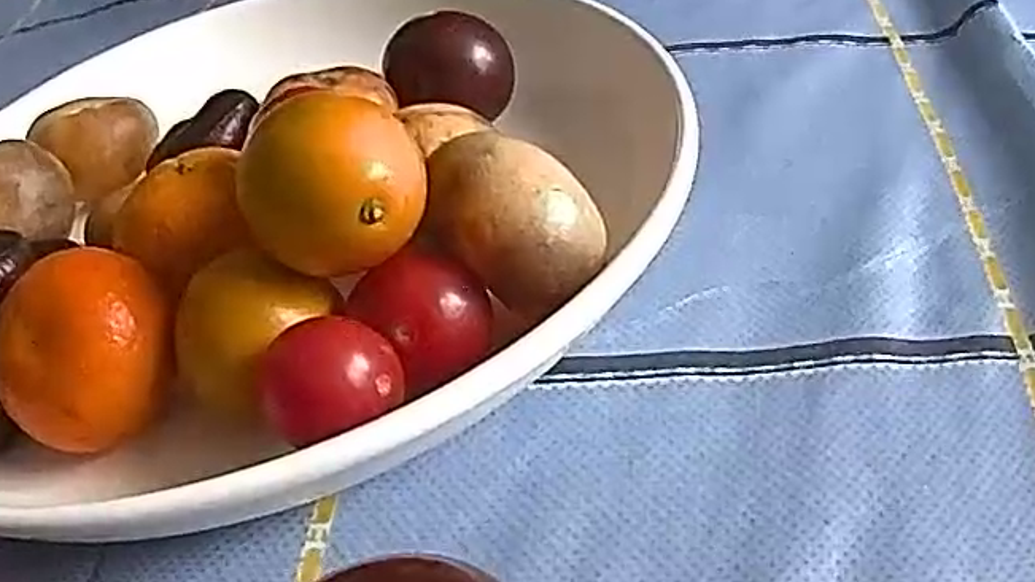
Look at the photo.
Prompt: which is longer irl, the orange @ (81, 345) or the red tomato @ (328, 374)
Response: orange

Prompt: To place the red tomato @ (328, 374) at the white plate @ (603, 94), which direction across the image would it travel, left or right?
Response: right

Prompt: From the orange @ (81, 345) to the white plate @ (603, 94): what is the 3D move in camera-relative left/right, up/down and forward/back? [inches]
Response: 5.0 right, 3.1 up, 2.6 forward

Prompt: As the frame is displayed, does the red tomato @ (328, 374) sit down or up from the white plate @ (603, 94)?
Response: down

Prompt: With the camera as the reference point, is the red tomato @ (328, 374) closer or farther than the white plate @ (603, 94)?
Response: closer

